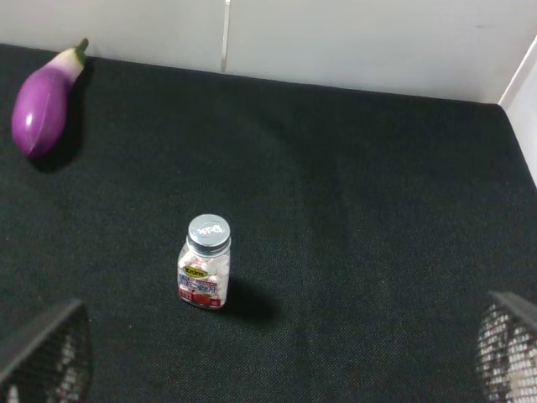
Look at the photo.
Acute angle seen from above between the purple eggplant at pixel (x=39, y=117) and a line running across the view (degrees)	85
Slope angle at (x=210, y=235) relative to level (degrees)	3
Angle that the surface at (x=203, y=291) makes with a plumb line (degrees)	1
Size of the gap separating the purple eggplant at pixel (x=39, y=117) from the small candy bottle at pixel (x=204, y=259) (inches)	7.8
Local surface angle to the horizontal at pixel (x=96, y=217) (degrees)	0
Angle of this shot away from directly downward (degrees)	44
